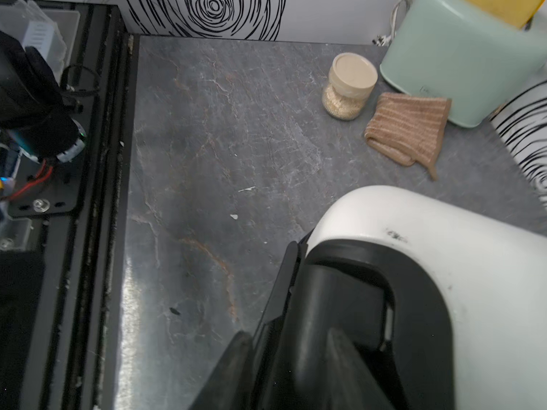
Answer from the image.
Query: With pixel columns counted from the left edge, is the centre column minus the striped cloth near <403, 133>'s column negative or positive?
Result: negative
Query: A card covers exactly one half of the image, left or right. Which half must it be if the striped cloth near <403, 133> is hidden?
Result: right
